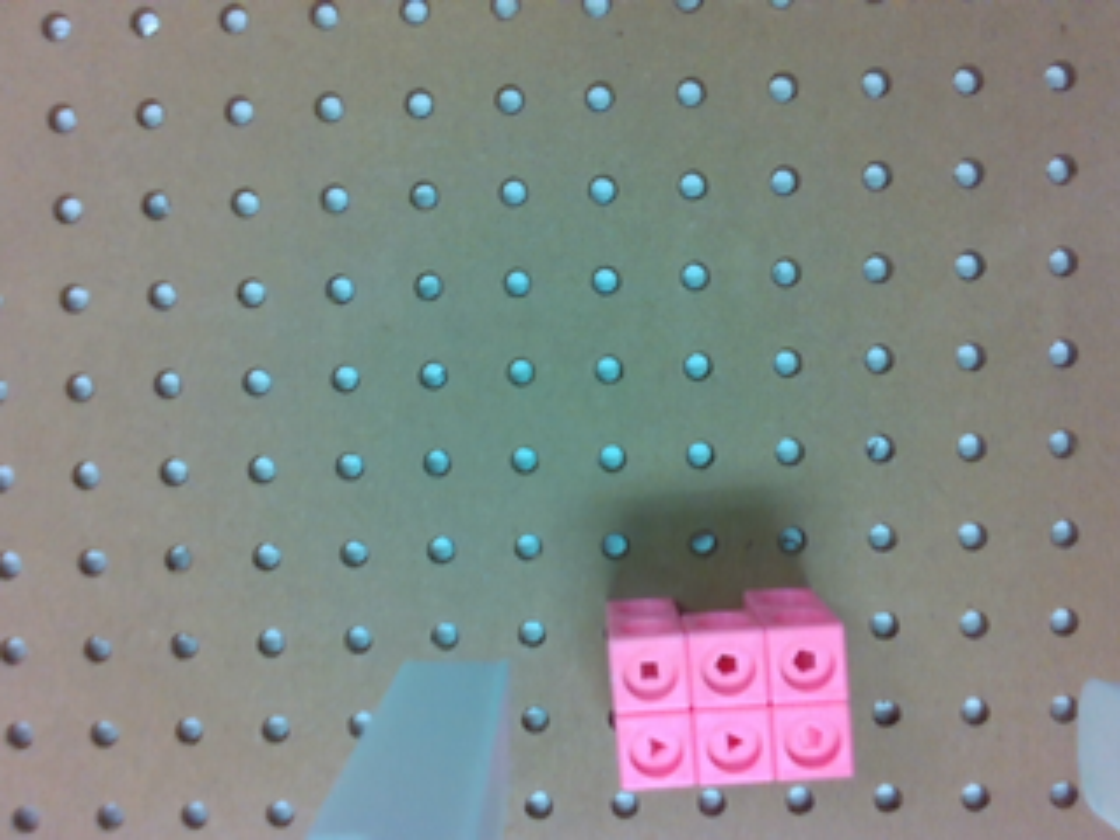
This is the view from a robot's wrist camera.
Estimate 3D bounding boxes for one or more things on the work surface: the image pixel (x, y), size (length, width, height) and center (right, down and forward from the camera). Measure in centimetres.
1. pink plastic block: [645, 642], [2.1, 2.0, 4.2], [2.3, 6.1, 29.0] cm
2. pink plastic block: [806, 652], [2.2, 2.0, 4.0], [6.2, 5.8, 29.0] cm

